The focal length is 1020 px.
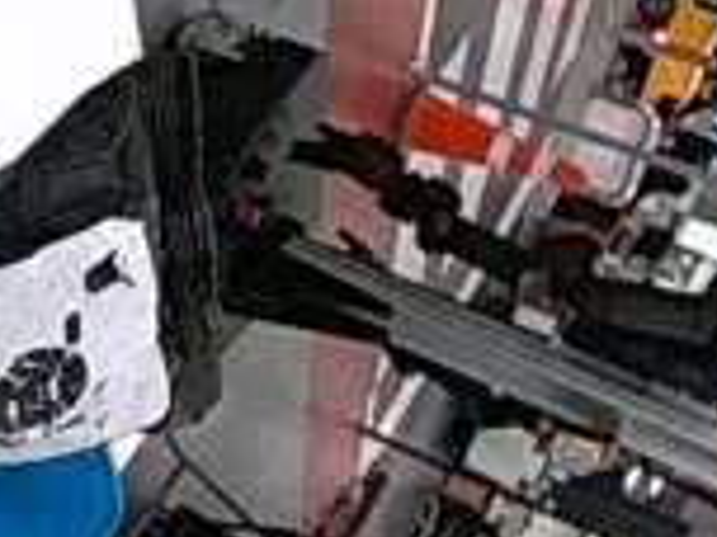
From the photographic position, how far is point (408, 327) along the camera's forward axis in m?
2.048

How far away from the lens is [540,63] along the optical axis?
645.1 cm

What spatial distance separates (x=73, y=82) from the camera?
56.5 cm

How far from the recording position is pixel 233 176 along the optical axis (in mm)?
1924

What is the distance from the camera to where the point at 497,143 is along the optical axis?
4.205 meters

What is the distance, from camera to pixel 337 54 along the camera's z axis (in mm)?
3270

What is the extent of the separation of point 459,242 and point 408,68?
2192mm

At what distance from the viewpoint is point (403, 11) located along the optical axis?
3.728m

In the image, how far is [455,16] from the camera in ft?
14.447

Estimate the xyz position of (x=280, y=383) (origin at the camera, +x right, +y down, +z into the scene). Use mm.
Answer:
(-328, 474, 4155)

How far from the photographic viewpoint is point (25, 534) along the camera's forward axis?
0.643m

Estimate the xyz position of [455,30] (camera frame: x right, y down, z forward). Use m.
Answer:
(0.380, -0.991, 4.489)

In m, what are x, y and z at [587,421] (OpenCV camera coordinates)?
(0.421, 0.293, 1.990)
